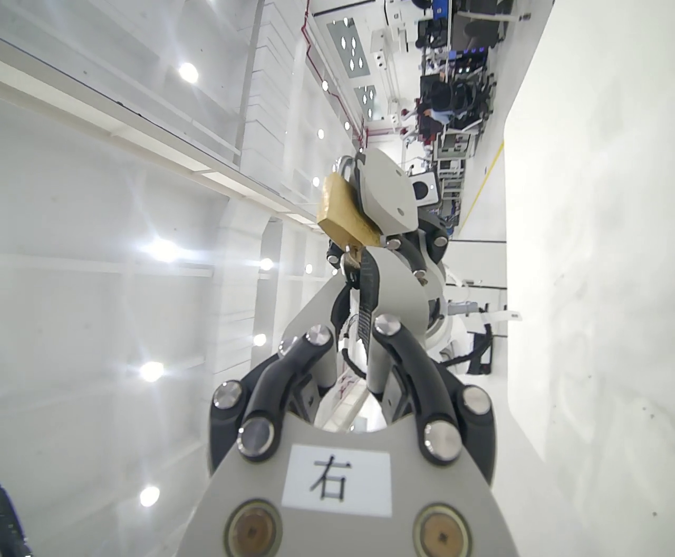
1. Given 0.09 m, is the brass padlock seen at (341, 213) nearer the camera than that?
No
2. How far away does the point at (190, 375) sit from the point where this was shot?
3.60 m
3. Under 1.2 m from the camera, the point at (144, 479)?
No
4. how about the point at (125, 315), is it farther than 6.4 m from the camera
No
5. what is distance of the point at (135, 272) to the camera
2.84 m
